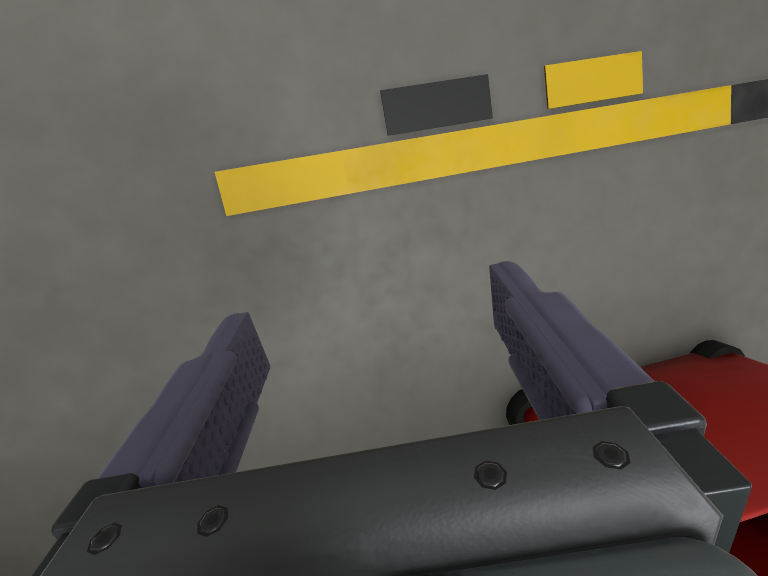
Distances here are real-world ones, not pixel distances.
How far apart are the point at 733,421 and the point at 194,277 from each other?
0.77 m

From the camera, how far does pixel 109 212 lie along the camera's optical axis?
506mm

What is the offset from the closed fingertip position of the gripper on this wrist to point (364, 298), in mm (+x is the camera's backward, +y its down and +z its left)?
(-431, 4, 26)

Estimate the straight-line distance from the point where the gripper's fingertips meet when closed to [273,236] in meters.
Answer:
0.43

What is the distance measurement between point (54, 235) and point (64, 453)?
0.32 meters

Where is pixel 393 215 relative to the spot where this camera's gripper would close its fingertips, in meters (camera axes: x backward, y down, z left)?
(-0.414, -0.121, -0.018)

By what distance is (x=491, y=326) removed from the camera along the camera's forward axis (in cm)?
62.8

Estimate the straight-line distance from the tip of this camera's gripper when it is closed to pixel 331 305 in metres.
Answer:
0.43

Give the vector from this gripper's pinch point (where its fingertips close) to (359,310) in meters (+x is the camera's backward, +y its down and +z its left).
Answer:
(-0.434, 0.023, 0.034)

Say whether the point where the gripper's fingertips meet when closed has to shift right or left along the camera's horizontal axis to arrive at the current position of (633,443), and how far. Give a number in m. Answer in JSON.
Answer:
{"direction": "right", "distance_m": 0.041}

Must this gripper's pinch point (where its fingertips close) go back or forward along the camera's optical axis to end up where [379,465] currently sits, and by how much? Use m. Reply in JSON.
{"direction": "back", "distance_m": 0.091}

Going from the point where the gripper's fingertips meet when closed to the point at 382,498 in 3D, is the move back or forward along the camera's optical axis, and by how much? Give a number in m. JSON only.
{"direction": "back", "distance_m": 0.097}

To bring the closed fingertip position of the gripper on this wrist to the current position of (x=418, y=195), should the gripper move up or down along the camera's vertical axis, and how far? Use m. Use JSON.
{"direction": "up", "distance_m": 0.151}

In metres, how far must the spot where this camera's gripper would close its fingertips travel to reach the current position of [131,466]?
0.09

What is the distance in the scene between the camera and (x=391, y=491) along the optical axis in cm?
5.7

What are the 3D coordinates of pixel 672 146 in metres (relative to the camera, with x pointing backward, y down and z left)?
(-0.619, -0.232, -0.472)

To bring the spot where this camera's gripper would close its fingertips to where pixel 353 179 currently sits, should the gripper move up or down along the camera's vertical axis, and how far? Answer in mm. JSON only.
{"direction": "up", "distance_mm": 168}

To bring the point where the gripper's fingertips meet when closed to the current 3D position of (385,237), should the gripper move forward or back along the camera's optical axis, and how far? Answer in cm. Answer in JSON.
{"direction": "forward", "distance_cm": 41.9}

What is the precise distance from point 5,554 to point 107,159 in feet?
2.01

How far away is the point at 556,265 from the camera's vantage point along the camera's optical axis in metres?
0.63
